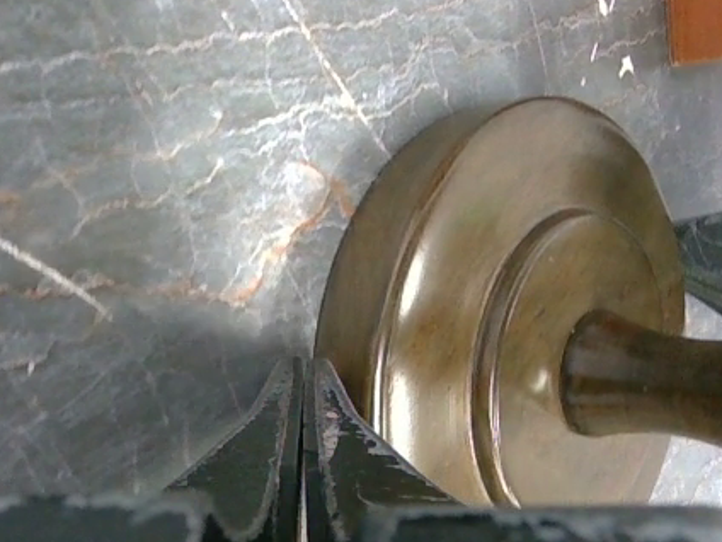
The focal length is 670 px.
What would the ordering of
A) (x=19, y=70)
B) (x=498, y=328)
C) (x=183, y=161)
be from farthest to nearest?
1. (x=498, y=328)
2. (x=183, y=161)
3. (x=19, y=70)

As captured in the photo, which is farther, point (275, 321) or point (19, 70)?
point (275, 321)

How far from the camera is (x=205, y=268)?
136 mm

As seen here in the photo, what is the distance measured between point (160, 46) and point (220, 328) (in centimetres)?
5.8

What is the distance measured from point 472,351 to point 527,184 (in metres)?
0.046

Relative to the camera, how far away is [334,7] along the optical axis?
0.157 m

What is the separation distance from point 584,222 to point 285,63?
90 mm

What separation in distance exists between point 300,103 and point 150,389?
7.1 centimetres

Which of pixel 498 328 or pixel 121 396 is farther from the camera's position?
pixel 498 328

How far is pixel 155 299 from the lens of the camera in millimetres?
129

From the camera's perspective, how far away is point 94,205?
0.394 feet

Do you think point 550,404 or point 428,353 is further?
point 550,404

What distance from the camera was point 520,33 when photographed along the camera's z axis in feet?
0.677

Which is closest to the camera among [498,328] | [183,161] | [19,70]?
[19,70]

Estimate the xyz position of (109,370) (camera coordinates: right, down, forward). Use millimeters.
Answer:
(-48, 19, 123)

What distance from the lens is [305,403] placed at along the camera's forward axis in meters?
0.130

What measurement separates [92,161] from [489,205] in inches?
3.57

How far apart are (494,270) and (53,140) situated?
0.101m

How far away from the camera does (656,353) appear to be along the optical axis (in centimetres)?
16.5

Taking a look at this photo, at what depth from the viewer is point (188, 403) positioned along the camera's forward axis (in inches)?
5.29

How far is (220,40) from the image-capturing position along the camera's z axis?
0.137 m

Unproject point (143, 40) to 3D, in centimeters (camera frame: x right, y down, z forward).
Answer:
(-4.2, -4.4, 12.6)

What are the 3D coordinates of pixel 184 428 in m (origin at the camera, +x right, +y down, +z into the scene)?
(-0.036, 0.032, 0.134)
